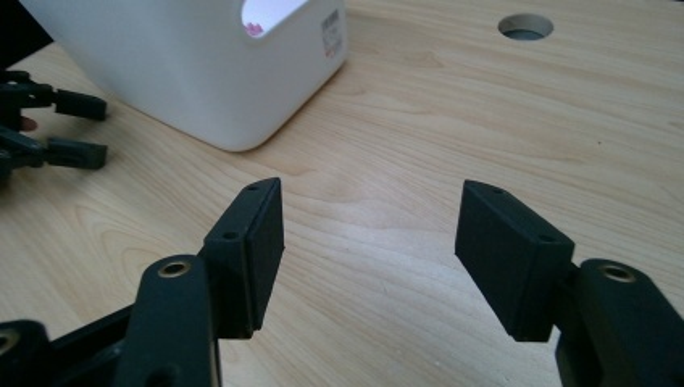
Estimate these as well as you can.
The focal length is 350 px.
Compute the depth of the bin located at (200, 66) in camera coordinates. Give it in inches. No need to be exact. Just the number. 8
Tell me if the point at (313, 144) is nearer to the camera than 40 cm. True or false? True
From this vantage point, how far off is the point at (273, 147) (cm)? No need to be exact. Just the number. 29
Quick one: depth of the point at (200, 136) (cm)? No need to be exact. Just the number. 29
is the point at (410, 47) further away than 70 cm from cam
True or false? False
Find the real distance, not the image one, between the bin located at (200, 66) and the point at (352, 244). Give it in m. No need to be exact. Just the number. 0.15
